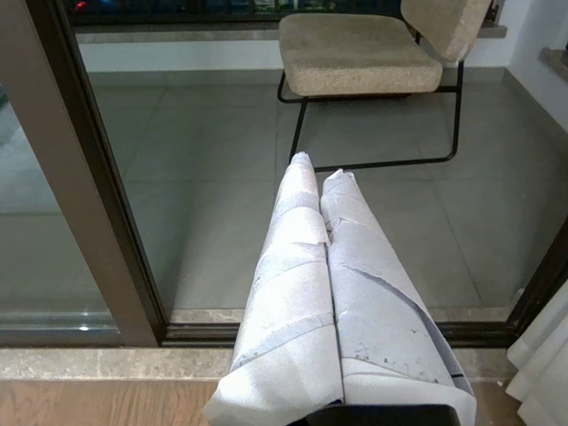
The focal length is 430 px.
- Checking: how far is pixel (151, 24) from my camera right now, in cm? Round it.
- I'd estimate 216 cm.
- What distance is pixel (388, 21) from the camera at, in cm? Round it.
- The depth is 182 cm.
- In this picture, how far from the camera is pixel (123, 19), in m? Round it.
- It's about 2.15 m away.
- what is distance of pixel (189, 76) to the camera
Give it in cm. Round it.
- It's roughly 223 cm from the lens.
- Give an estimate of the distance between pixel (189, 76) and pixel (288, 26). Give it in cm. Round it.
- roughly 70 cm
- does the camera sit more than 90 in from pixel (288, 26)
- no
